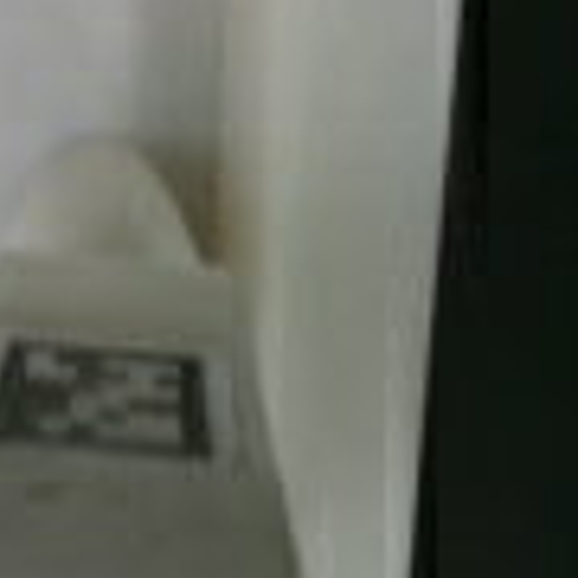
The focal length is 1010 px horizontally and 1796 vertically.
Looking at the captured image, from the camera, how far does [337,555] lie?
15.5cm

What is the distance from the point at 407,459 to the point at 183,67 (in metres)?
0.048

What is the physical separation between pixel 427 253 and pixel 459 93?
0.110 feet

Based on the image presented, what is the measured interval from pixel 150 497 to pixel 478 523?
0.404 feet

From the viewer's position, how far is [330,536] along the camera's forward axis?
0.507ft

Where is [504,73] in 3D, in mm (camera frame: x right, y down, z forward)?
(36, -21, 180)

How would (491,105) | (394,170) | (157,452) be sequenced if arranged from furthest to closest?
(491,105) → (394,170) → (157,452)

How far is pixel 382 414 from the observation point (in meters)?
0.153

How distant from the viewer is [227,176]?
0.521 ft

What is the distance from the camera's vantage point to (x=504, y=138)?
0.182m

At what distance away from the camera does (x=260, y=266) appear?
144mm

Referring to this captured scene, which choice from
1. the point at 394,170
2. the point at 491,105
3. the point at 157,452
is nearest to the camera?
the point at 157,452

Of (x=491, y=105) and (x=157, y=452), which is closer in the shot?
(x=157, y=452)

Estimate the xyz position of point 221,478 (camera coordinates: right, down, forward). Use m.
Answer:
(-0.006, 0.009, 0.086)

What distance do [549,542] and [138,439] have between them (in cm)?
12.8

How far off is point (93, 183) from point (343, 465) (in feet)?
0.147

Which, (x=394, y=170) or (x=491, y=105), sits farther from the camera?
(x=491, y=105)

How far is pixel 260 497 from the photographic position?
0.278 ft

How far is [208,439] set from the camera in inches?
3.59

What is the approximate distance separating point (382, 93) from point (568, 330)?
2.53 inches

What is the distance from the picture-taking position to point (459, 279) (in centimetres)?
18.5

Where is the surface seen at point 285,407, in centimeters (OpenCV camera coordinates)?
(-0.1, 1.0, 14.9)
